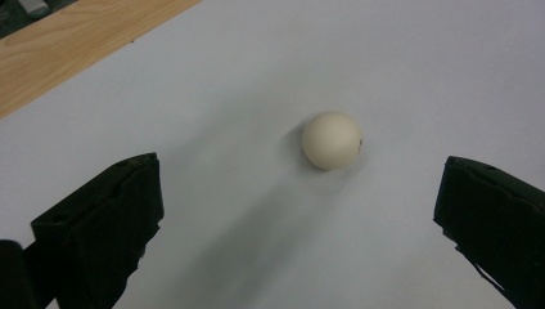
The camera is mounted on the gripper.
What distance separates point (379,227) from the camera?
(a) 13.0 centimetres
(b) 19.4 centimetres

b

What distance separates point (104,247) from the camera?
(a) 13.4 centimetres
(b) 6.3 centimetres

b

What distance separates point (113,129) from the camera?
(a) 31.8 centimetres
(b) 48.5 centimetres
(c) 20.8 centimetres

c

